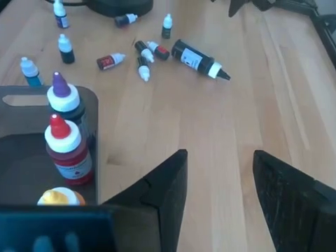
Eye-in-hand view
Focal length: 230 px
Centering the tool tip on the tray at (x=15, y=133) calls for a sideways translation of 24 cm to the left.
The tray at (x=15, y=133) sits 29 cm from the camera.
